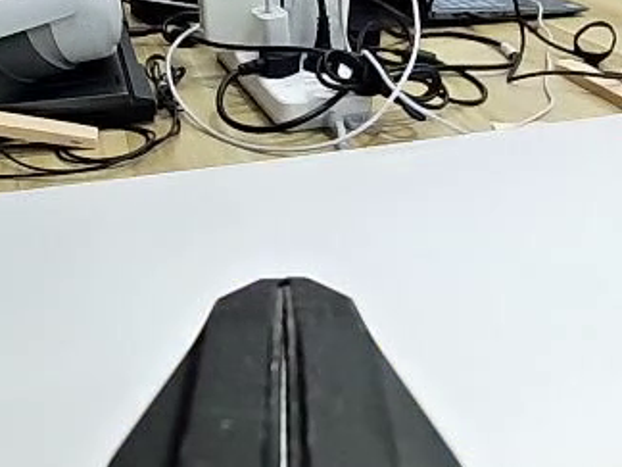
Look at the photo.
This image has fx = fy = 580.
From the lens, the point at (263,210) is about 39.2 centimetres away.
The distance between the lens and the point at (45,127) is 44.7 centimetres.
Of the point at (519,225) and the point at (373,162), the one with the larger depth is the point at (373,162).
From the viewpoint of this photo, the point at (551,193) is 42.9 centimetres away.
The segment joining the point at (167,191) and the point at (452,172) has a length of 21.1 centimetres.
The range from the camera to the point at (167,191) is 40.4 centimetres.
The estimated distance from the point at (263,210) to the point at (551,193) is 20.8 centimetres.
